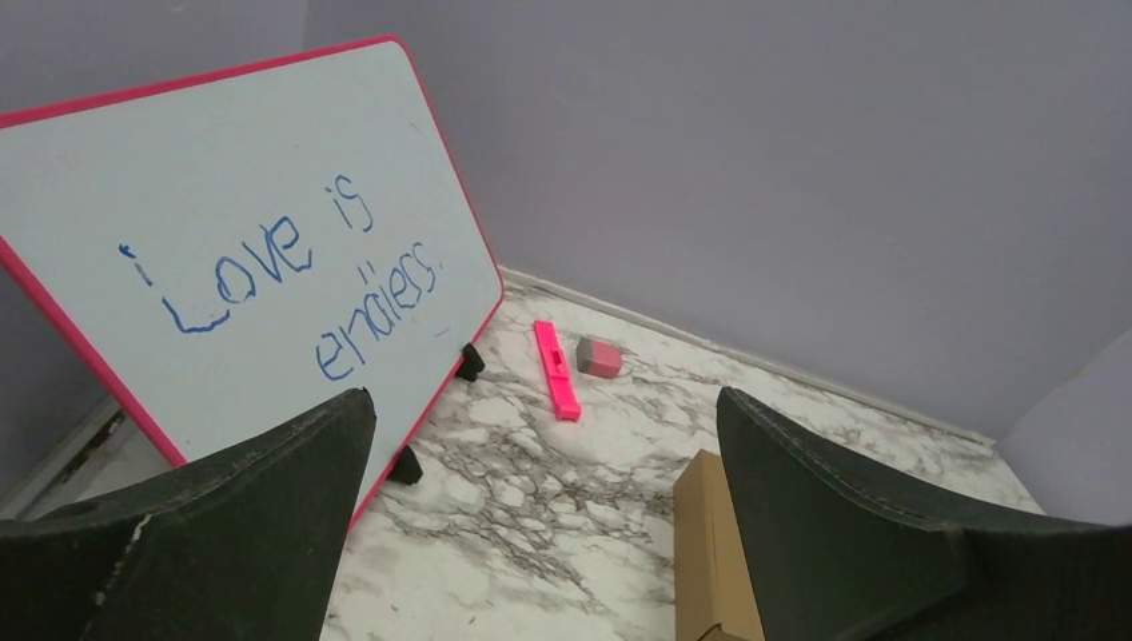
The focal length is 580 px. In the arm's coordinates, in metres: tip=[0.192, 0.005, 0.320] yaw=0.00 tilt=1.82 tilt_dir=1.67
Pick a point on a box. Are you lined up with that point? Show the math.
Box: pixel (717, 614)
Where the gripper would land if it went straight down: below the image
Error right in the image ≈ 0.224 m
Error up in the image ≈ 0.117 m
Image right, in the arm's axes = (cos(yaw), sin(yaw)) = (cos(0.00), sin(0.00)) = (1.000, 0.000)
Image up, in the arm's axes = (-sin(yaw), cos(yaw)) = (0.000, 1.000)
Move = error right × image right + error up × image up = 0.224 × (1.000, 0.000) + 0.117 × (0.000, 1.000) = (0.224, 0.117) m
New position = tip + move = (0.192, 0.005) + (0.224, 0.117) = (0.416, 0.122) m
Distance to move = √(0.224² + 0.117²) = 0.253 m
Lined up (within 0.02 m)? 0.253 ≥ 0.02, so no
